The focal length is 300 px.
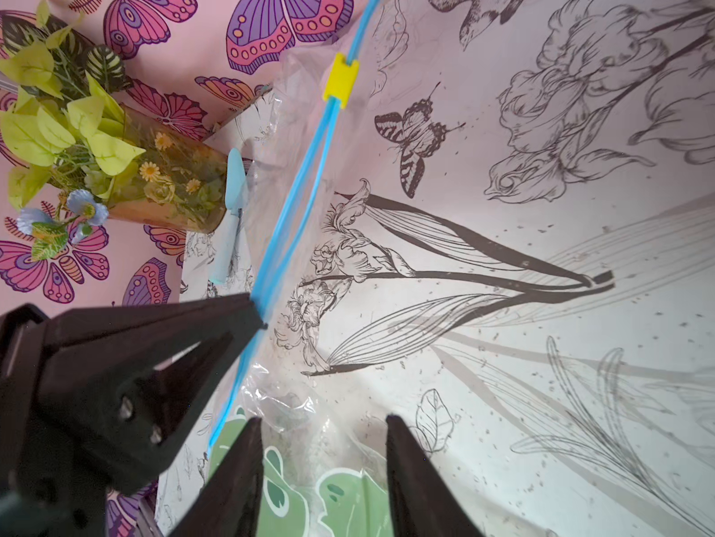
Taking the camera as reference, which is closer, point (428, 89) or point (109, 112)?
point (428, 89)

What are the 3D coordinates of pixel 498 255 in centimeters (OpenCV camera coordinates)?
(9.8, -0.9, 22.6)

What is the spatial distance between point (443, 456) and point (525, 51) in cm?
28.1

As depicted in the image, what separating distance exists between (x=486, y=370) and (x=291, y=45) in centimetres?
44.5

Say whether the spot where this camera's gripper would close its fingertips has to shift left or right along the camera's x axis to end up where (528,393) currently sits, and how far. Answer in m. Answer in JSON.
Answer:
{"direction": "right", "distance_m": 0.118}

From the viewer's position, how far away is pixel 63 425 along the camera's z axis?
0.09 m

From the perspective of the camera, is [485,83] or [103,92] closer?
[485,83]

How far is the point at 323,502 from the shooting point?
0.28 meters

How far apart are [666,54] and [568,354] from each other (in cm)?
16.5

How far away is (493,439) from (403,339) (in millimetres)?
87

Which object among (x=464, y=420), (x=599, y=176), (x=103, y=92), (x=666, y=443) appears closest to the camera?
(x=666, y=443)

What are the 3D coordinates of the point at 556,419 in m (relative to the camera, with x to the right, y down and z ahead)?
(0.117, 0.084, 0.197)

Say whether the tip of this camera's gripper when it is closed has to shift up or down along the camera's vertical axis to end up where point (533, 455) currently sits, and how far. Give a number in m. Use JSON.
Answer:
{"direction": "down", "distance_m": 0.058}

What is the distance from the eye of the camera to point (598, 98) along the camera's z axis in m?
0.20

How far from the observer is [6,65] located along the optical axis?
276 millimetres

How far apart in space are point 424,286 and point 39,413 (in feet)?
0.77

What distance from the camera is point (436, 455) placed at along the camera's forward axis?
0.24m

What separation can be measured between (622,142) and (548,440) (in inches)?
6.66

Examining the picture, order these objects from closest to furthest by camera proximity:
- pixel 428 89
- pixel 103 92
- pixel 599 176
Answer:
pixel 599 176 → pixel 428 89 → pixel 103 92

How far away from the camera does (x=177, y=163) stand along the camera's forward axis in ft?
1.39

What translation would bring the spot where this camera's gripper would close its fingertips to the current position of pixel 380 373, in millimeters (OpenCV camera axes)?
(30, 37, 178)

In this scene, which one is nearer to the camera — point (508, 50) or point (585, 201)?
point (585, 201)

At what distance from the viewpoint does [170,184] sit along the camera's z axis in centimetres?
41.8

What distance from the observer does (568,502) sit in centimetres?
19.0

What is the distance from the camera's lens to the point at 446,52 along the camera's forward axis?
26.9cm

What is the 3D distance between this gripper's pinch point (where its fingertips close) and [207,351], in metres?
0.08

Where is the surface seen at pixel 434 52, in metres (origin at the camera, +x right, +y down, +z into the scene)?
(0.067, -0.180, 0.276)
